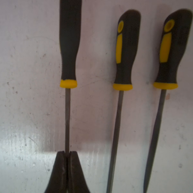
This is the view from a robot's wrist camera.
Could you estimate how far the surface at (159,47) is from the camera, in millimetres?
The depth is 128 mm.

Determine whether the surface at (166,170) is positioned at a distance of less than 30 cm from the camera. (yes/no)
yes

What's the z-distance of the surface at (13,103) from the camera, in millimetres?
91 mm, roughly.

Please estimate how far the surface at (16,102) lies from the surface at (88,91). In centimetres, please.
They're about 7.4 cm apart.

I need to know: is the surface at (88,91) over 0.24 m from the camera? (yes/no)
no

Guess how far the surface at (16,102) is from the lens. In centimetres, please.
9.2 cm from the camera.

